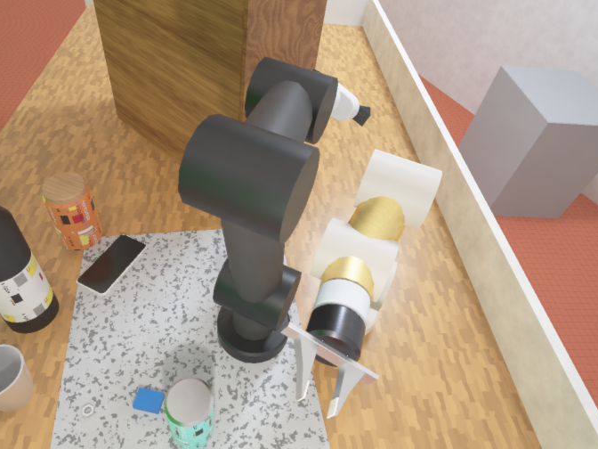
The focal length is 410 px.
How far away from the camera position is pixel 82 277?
0.773m

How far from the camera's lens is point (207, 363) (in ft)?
2.323

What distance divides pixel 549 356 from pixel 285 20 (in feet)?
2.334

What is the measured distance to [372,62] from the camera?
5.164 ft

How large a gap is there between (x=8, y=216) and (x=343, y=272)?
47.9 cm

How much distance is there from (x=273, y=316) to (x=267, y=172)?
0.305 metres

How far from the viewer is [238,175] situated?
0.370 m

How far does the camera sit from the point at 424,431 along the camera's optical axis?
693mm

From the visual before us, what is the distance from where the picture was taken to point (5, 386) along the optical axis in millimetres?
629

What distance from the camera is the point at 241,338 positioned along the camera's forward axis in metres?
0.711

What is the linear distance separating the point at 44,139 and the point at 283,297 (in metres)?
0.844

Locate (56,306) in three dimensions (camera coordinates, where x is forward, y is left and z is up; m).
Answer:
(0.723, 0.442, -0.149)

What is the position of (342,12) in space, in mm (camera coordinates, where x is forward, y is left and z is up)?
(1747, -177, 882)

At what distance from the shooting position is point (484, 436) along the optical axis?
70.3cm

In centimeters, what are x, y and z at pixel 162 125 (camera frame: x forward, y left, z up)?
(99.7, 33.7, 24.4)

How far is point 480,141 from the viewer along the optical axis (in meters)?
2.419

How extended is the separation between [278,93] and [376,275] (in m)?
0.269
